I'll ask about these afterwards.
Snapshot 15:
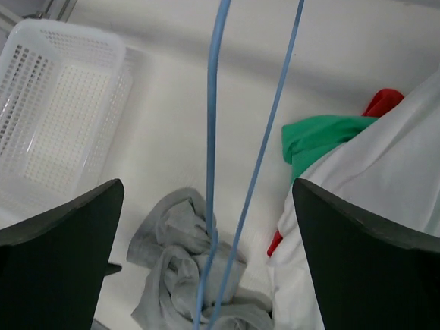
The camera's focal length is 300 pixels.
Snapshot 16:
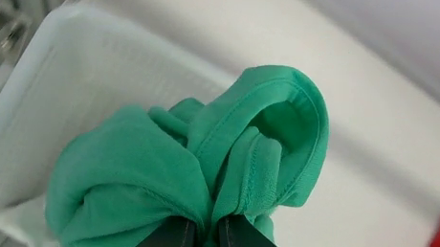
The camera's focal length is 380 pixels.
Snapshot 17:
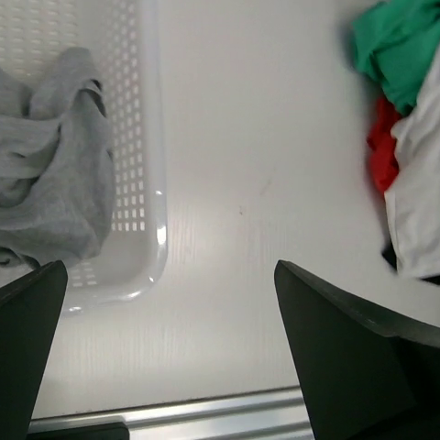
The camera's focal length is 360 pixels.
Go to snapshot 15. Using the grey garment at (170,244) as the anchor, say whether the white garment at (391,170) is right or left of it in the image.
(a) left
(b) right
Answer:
(b)
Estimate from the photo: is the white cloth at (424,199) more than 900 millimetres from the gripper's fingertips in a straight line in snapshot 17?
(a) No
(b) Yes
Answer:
(a)
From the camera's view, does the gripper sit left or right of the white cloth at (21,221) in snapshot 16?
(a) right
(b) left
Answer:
(a)
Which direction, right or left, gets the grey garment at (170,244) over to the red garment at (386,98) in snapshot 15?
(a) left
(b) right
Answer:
(b)
